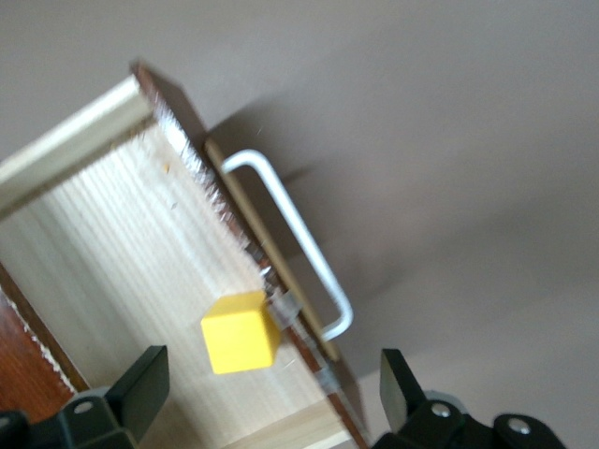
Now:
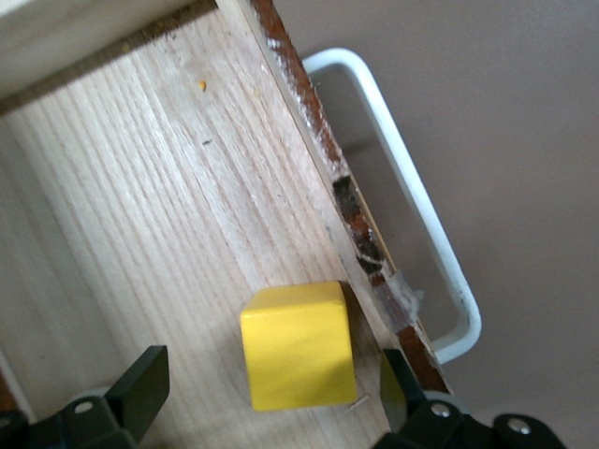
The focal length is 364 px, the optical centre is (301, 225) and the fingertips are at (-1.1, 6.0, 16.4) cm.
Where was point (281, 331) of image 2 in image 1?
[225, 329]
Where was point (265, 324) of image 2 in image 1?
[215, 325]
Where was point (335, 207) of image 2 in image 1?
[249, 257]
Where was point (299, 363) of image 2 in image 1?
[237, 347]
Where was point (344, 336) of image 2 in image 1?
[261, 331]
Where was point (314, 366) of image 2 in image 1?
[246, 348]
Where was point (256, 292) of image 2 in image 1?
[218, 299]
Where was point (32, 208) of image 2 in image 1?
[66, 255]
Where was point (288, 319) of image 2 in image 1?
[229, 321]
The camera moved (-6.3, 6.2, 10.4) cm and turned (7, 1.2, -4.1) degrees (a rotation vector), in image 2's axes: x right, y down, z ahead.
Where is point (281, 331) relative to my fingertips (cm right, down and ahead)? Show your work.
Same point in image 1: (225, 329)
Lens distortion: small
Without the rotation = (225, 329) rotated by (-7, -1.2, 4.1) degrees = (204, 373)
Disparity in x = 204 - 281 = -77 px
Pixels from centre = 204 - 301 = -97 px
Depth = (focal length * move right - pixels from centre * move ahead) / disparity = (364 * (-6.3) - (-97) * 10.4) / (-77) = (-2293.2 - (-1008.8)) / (-77) = -1284.4 / (-77) = 16.7 cm
Right of the camera = (x - centre x) * depth / focal length = (281 - 301) * 16.7 / 364 = -0.9 cm
Down from the camera = (y - centre y) * depth / focal length = (331 - 225) * 16.7 / 364 = 4.9 cm
Offset = (right, down, depth) - fingertips = (-0.9, 4.9, 16.7) - (-1.1, 6.0, 16.4) = (0.2, -1.1, 0.3) cm
Is that point where the fingertips would close? maybe
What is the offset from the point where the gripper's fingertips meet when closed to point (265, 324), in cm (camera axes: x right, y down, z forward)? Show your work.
Same point in image 1: (215, 325)
Lens distortion: small
Without the rotation = (215, 325) rotated by (-7, -1.2, 4.1) degrees = (194, 368)
Disparity in x = 194 - 265 = -71 px
Pixels from centre = 194 - 301 = -107 px
Depth = (focal length * move right - pixels from centre * move ahead) / disparity = (364 * (-6.3) - (-107) * 10.4) / (-71) = (-2293.2 - (-1112.8)) / (-71) = -1180.4 / (-71) = 16.6 cm
Right of the camera = (x - centre x) * depth / focal length = (265 - 301) * 16.6 / 364 = -1.6 cm
Down from the camera = (y - centre y) * depth / focal length = (324 - 225) * 16.6 / 364 = 4.5 cm
Offset = (right, down, depth) - fingertips = (-1.6, 4.5, 16.6) - (-1.1, 6.0, 16.4) = (-0.5, -1.5, 0.2) cm
Is that point where the fingertips would close? maybe
